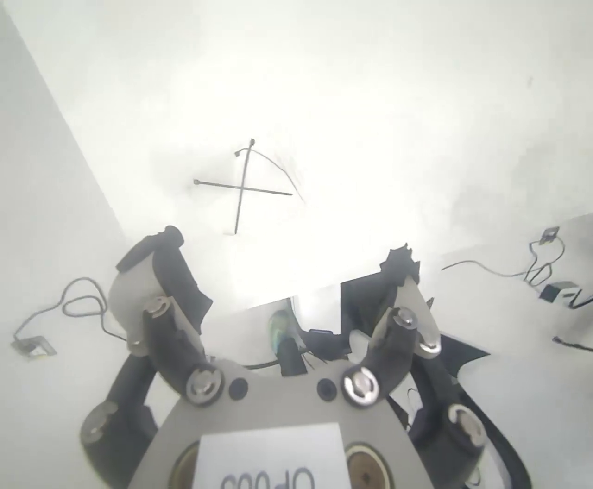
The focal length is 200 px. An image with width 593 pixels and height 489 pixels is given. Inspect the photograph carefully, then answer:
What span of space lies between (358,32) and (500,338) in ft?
8.29

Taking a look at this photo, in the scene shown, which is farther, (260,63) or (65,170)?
(65,170)

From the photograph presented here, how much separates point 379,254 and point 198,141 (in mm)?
261

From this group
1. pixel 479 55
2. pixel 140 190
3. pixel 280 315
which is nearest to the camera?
pixel 140 190

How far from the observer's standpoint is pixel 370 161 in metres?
0.24

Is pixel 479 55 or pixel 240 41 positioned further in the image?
pixel 479 55

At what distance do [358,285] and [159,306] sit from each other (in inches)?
29.81

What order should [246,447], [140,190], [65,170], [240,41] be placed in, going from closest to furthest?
1. [246,447]
2. [240,41]
3. [140,190]
4. [65,170]

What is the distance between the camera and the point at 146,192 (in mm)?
197

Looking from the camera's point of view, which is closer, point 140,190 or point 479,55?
point 140,190

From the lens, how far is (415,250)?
0.30m

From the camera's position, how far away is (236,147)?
0.20 meters

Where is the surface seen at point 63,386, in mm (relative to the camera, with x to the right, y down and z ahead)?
(-1093, 709, 1016)

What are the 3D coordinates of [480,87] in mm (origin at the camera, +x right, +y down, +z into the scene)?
(220, -176, 233)

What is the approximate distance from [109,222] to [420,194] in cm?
100.6

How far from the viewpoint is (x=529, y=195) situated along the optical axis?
31.2 cm

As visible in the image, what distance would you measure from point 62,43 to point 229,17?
12.3 centimetres

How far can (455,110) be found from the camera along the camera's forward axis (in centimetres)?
23.7

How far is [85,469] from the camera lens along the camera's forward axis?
50.16 inches

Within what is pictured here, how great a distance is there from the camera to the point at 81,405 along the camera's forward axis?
1083mm

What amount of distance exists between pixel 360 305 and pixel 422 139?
633 millimetres

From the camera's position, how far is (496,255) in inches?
53.18

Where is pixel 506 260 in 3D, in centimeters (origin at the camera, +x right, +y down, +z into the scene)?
(148.5, 12.1, 138.8)
